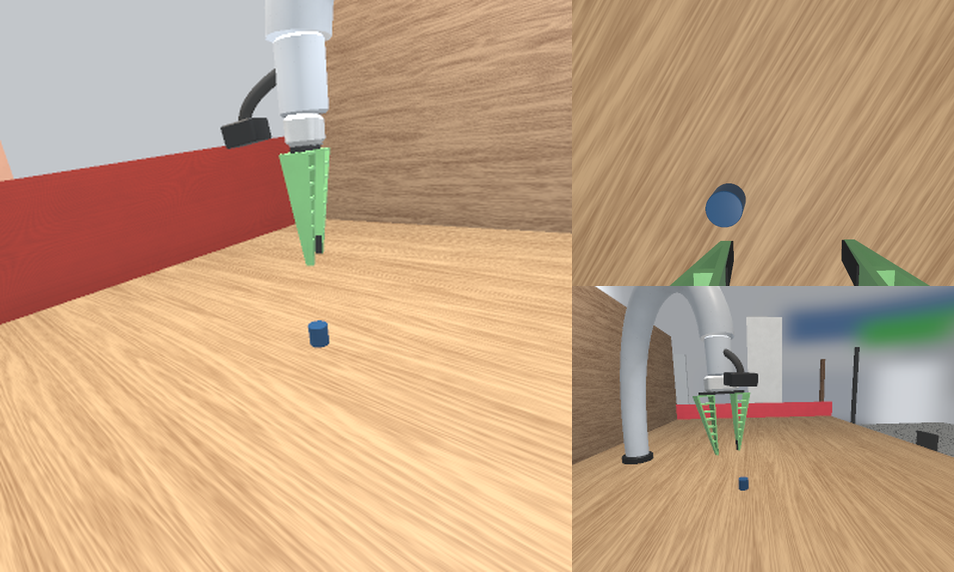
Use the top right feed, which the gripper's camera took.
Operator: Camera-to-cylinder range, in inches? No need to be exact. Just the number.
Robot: 8
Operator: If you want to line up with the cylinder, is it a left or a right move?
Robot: left
